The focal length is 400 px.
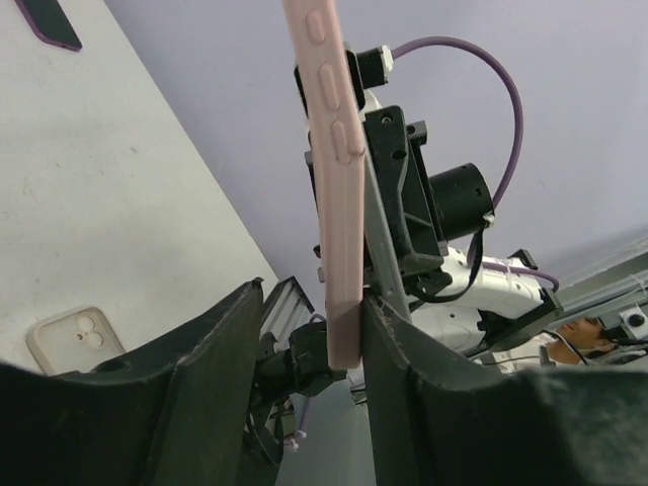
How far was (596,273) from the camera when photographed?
812mm

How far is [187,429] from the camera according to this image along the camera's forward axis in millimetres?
76

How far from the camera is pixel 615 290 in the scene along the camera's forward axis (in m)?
0.735

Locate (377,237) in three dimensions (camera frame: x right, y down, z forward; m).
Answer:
(0.022, -0.004, 0.161)

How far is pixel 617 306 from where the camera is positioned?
73.3 cm

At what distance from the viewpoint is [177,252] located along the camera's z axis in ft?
1.844

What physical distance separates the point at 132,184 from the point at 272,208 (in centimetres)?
31.8

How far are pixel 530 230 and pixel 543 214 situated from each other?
4.0 cm

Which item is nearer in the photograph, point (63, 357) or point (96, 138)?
point (63, 357)

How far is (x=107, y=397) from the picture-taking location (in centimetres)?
4.8

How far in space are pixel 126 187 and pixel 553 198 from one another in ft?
2.530

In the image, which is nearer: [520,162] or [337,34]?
[337,34]

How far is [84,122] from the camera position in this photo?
0.511 metres

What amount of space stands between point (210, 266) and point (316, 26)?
1.840ft

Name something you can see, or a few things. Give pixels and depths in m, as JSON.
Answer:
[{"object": "pink case", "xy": [339, 182], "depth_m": 0.108}]

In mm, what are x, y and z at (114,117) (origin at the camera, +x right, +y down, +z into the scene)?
(-299, -187, 571)

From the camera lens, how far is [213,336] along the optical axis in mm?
94

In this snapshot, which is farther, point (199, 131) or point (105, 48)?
point (199, 131)
